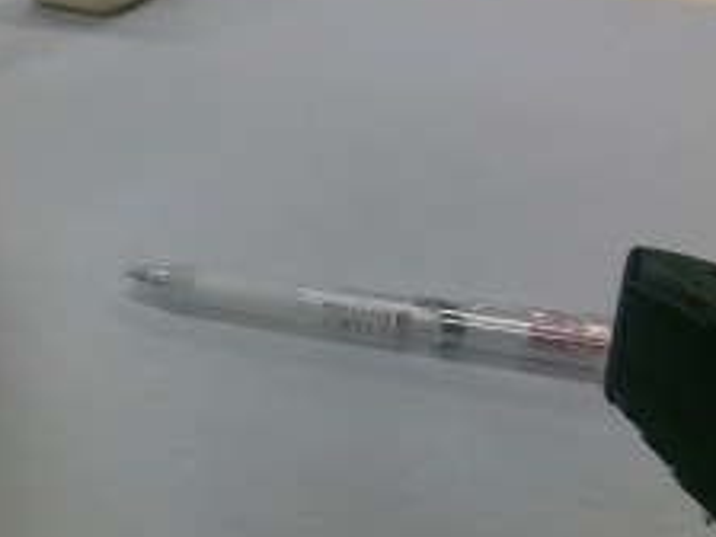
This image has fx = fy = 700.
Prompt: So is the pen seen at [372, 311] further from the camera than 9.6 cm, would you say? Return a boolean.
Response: True

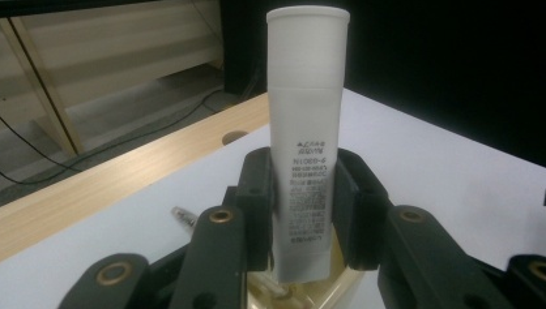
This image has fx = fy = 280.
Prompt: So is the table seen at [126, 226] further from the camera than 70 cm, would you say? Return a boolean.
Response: False

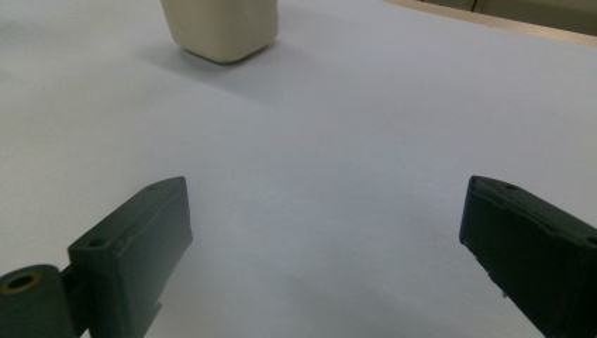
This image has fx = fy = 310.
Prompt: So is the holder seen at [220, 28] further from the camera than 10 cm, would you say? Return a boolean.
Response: True

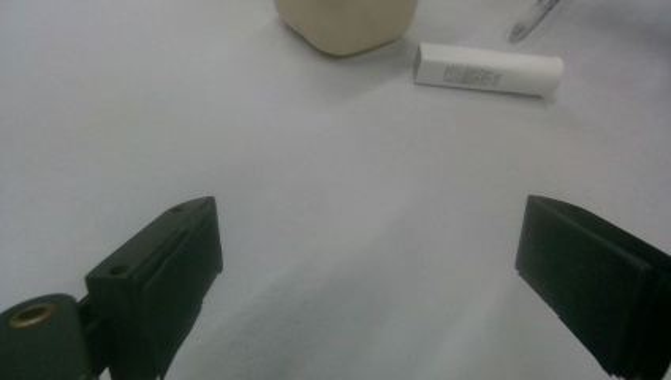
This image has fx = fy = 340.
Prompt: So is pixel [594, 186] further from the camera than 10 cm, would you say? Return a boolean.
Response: True

